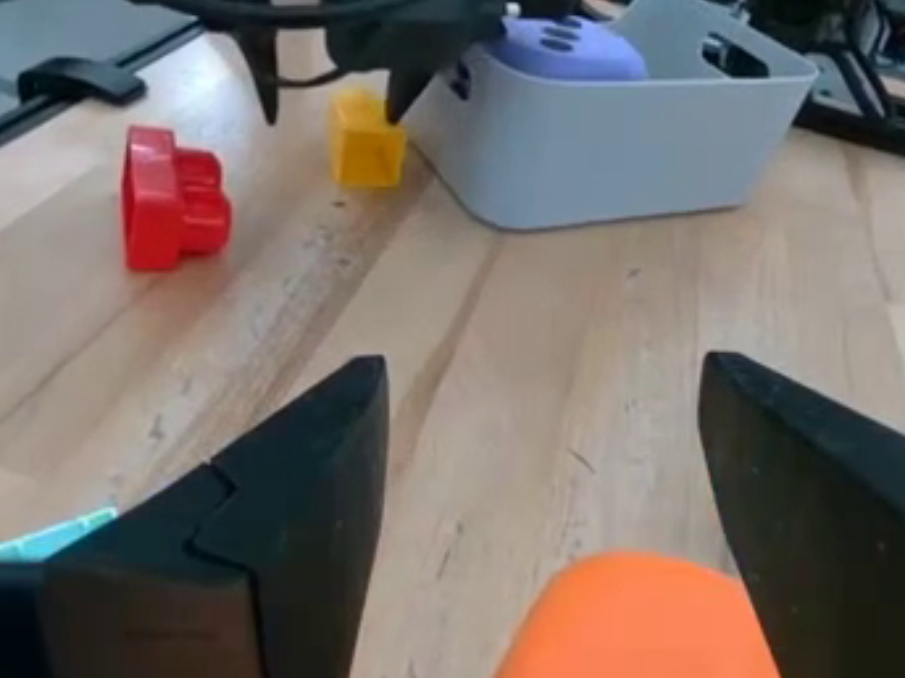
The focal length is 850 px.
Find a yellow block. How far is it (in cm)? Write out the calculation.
Position in the image: (364, 140)
Edge pixels: (366, 90), (366, 185)
Apparent size = 185 − 90 = 95 px
Real size ≈ 4.7 cm
Distance from the camera = focal length × real size ÷ apparent size = 850 × 4.7 ÷ 95 = 42.1 cm
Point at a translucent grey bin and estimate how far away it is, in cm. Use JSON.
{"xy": [556, 153], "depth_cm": 38.5}
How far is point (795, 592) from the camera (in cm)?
8.1
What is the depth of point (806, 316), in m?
0.396
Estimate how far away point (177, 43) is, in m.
0.522
